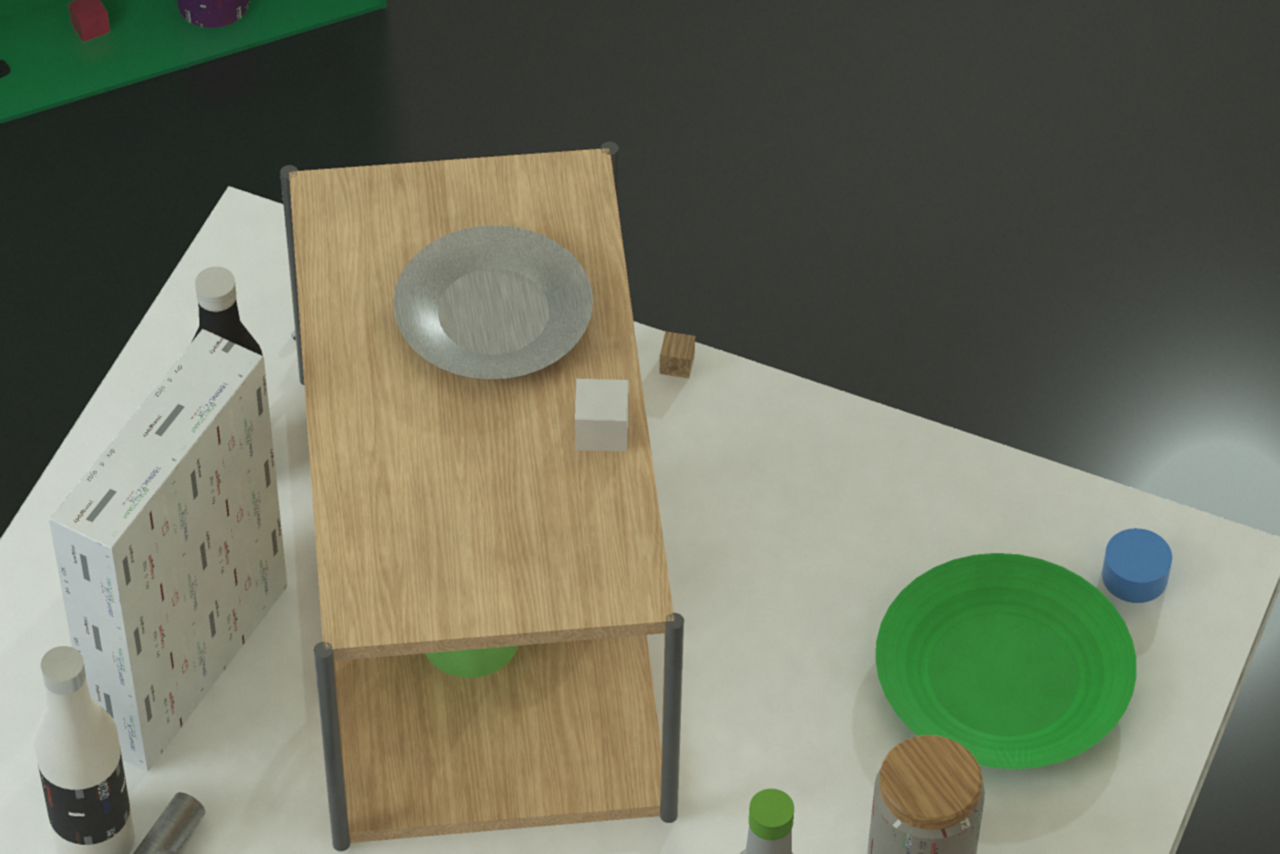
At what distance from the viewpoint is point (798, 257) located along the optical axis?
431.1 cm

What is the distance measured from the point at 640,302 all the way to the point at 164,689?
1.40 meters

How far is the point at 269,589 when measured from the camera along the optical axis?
120.94 inches

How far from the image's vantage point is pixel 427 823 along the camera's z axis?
9.697ft

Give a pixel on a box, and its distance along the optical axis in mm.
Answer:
[174, 544], 2868 mm

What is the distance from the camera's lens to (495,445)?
2871 millimetres

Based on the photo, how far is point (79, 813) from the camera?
287.8 cm

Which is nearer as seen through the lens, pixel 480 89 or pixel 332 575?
pixel 332 575

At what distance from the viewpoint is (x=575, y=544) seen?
281.8cm

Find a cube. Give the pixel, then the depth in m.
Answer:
[677,355], 3.218 m

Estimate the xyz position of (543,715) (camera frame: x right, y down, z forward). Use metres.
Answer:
(-0.073, 0.219, 3.016)

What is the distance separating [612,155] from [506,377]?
244 millimetres

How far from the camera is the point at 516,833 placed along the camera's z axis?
296.8 cm

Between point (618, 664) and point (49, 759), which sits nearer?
point (49, 759)

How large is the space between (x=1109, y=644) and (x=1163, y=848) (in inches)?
6.93

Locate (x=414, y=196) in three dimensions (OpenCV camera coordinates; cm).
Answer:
(-17.1, -17.5, 301.6)

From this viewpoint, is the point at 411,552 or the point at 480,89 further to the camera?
the point at 480,89

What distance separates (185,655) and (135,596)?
0.460 feet

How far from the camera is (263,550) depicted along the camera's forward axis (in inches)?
119.22
